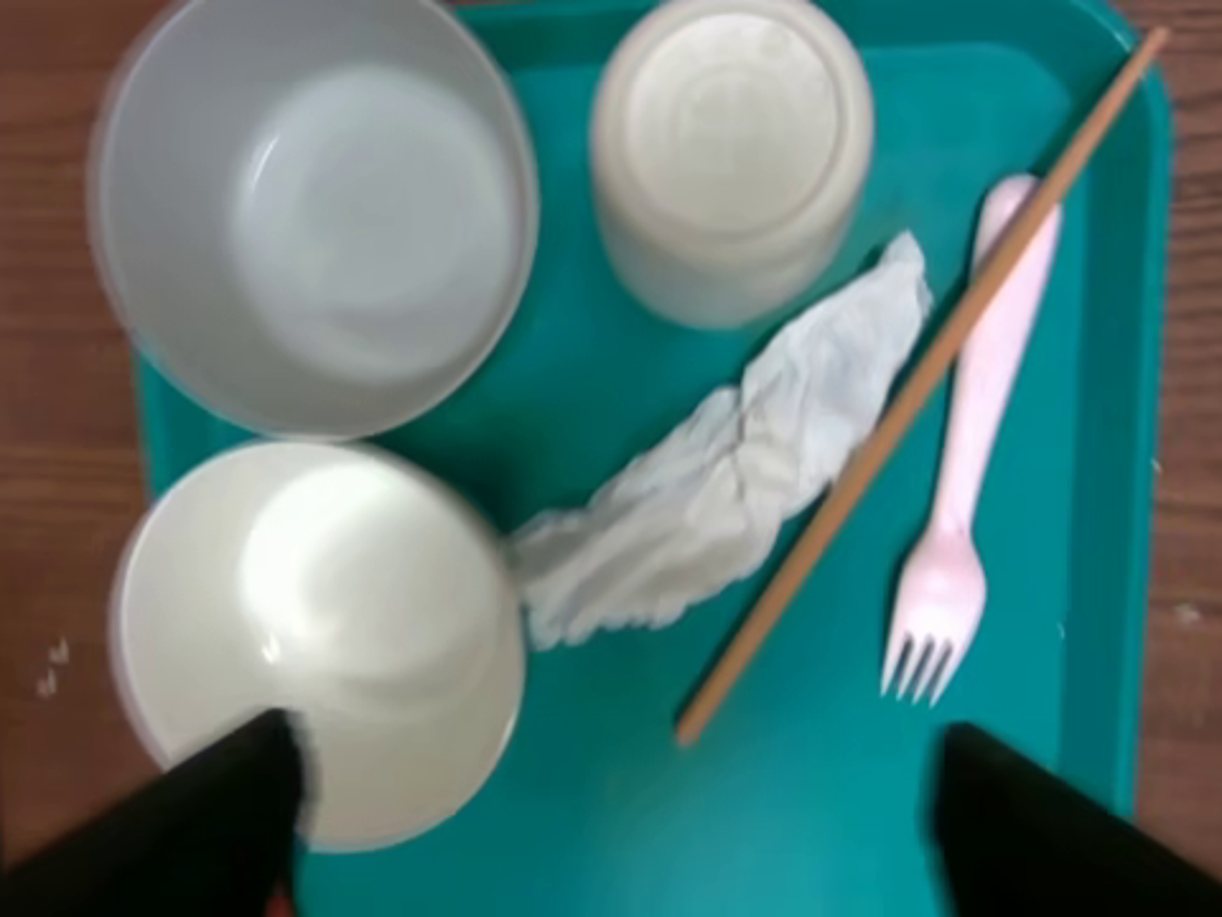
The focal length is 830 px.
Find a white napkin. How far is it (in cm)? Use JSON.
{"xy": [627, 559], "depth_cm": 24.6}
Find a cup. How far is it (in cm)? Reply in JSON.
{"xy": [734, 98], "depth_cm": 16.1}
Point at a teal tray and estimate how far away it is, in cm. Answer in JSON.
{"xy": [762, 824], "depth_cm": 27.2}
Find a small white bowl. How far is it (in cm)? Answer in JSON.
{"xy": [316, 597], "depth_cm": 27.1}
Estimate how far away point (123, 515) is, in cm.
28.4
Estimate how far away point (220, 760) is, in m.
0.077
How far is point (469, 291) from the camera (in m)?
0.252
